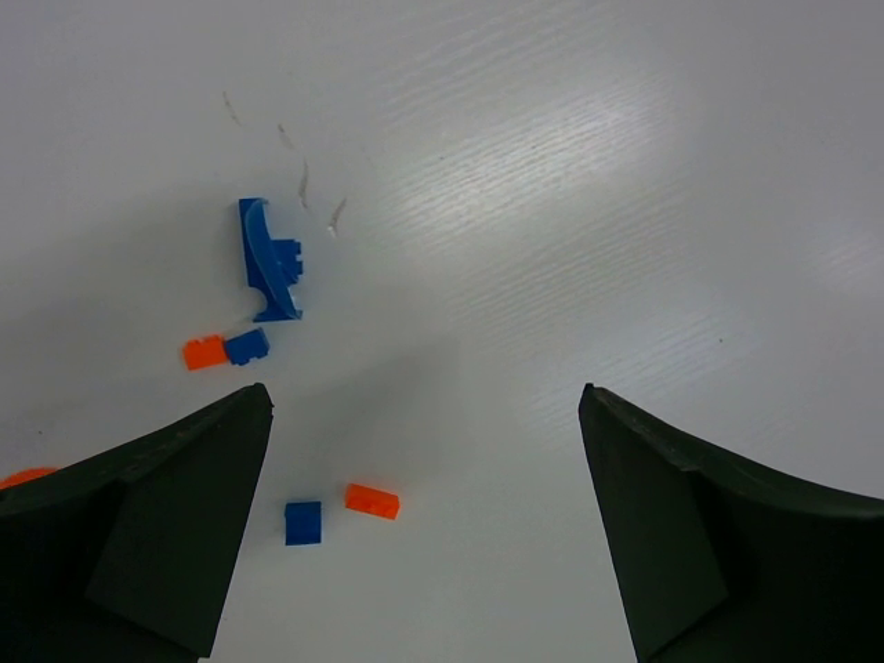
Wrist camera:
(1) To slide the small blue brick at (301, 514) to the nearest side edge of the photo, which way should it move, left or right?
(A) left (B) right
Solution: (A)
(2) Hooking the small blue brick at (301, 514) and towing it rightward across the picture would take it which way, toward the centre or away from the centre?
(A) away from the centre (B) toward the centre
Solution: (B)
